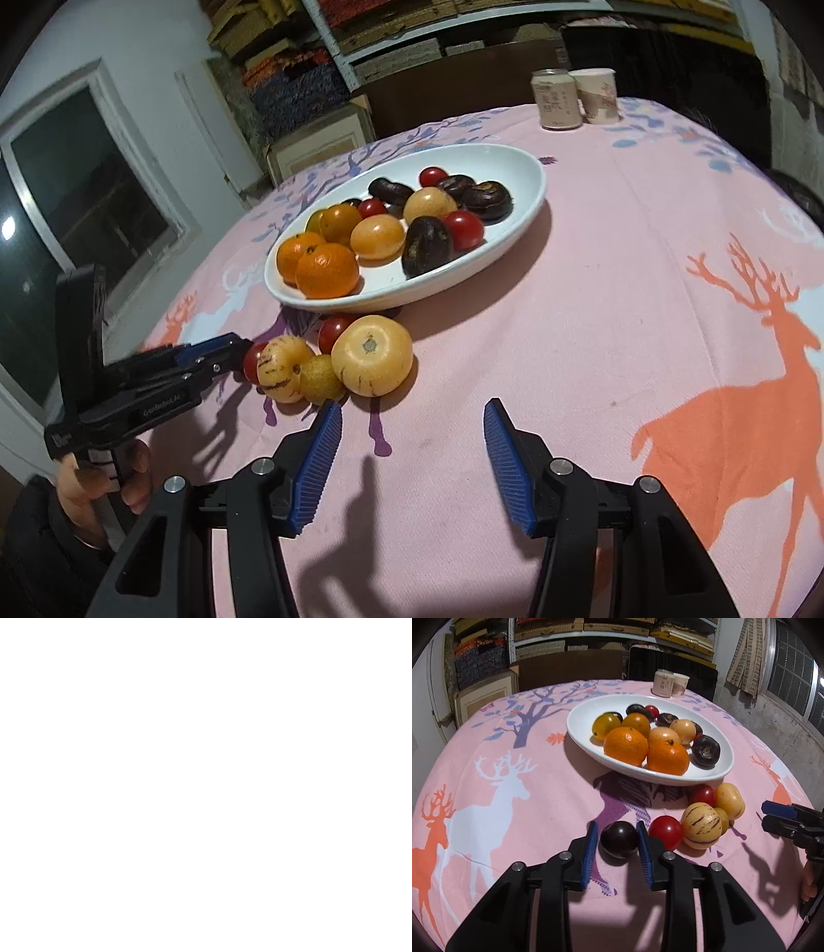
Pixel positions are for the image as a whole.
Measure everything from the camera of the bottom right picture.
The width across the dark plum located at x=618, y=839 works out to 1 in.
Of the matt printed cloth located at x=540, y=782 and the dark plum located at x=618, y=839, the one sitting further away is the matt printed cloth.
